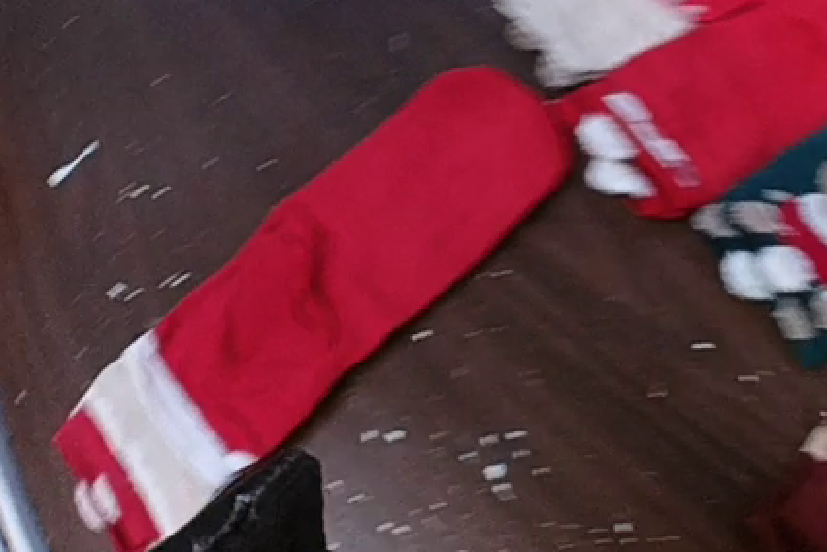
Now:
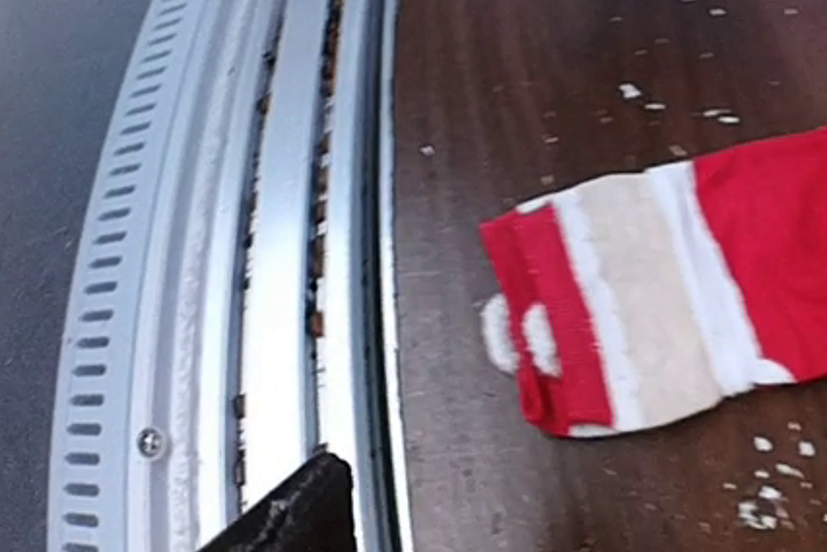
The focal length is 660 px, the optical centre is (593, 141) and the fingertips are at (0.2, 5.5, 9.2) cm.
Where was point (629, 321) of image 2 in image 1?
[150, 463]
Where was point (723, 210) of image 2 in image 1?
[175, 358]
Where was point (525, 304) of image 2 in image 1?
[92, 480]
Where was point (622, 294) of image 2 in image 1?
[141, 445]
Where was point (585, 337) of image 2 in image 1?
[127, 487]
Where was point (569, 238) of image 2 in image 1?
[101, 422]
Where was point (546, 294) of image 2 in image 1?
[100, 468]
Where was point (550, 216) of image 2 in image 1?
[85, 413]
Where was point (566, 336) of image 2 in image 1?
[117, 491]
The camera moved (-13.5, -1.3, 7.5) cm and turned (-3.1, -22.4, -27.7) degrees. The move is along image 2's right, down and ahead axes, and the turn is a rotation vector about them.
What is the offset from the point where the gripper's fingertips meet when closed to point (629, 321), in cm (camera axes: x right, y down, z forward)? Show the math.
Match in image 1: (150, 463)
Lens distortion: too large to triangulate
Estimated depth: about 18.4 cm
Right of the camera: about 1.0 cm
Down from the camera: about 5.2 cm
From the fingertips = (right, down, depth) - fingertips = (1.0, 5.2, 18.4) - (0.2, 5.5, 9.2) = (0.8, -0.3, 9.2) cm
Is that point where the fingertips would close? no
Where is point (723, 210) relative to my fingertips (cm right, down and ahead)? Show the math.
Match in image 1: (175, 358)
Lens distortion: too large to triangulate
Estimated depth: about 20.2 cm
Right of the camera = (x - centre x) * depth / focal length = (723 - 593) * 20.2 / 660 = 4.0 cm
Down from the camera = (y - centre y) * depth / focal length = (210 - 141) * 20.2 / 660 = 2.1 cm
From the fingertips = (right, down, depth) - fingertips = (4.0, 2.1, 20.2) - (0.2, 5.5, 9.2) = (3.8, -3.4, 11.0) cm
Is that point where the fingertips would close? no
